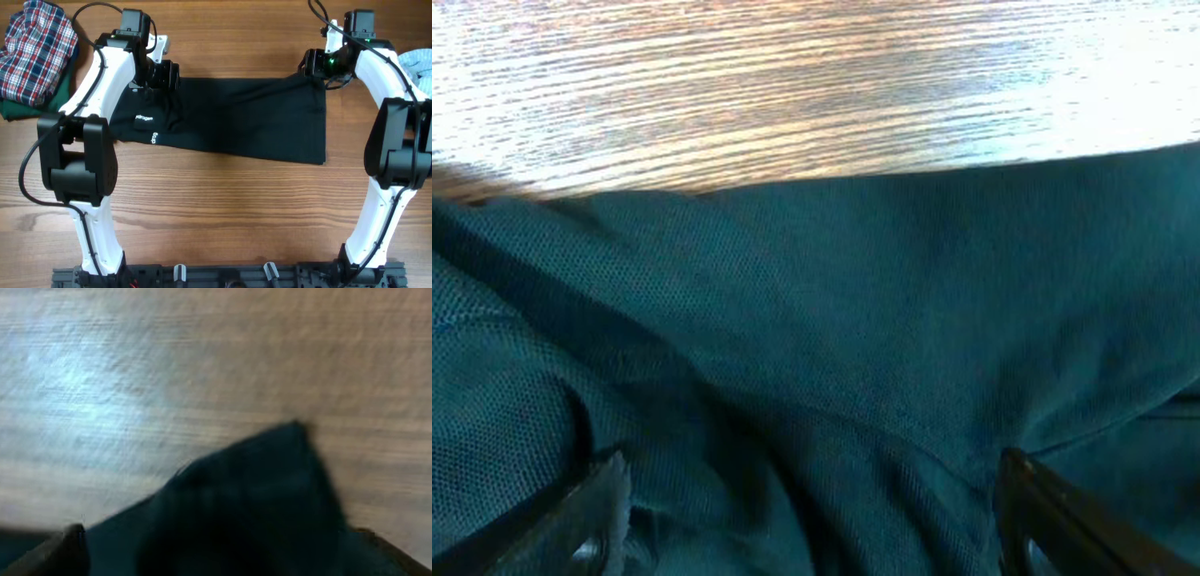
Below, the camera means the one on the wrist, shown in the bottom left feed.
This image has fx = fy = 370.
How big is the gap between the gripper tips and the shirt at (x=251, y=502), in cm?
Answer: 2.8
